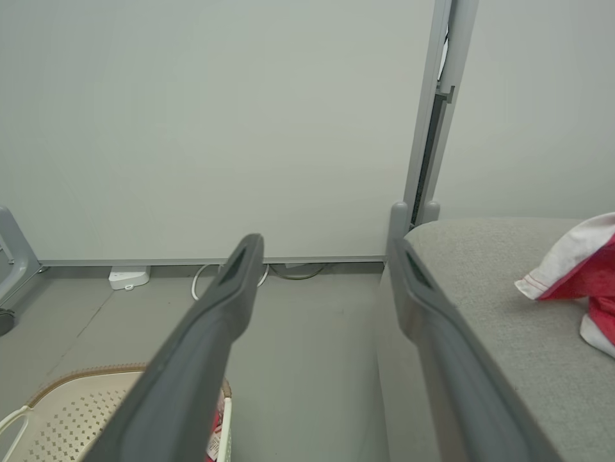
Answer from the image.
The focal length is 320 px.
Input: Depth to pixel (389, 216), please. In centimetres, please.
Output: I'd estimate 74.9 cm.
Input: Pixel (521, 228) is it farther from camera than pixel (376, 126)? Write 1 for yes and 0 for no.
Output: 0
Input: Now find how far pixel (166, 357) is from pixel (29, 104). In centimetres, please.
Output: I get 79.9 cm.
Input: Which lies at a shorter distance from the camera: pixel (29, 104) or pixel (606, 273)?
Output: I'd say pixel (606, 273).
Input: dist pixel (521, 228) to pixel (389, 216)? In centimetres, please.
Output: It's about 34.6 cm.
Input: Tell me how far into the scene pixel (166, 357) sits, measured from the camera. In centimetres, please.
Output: Its depth is about 6.6 cm.
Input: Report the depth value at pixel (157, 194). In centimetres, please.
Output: 72.3 cm.
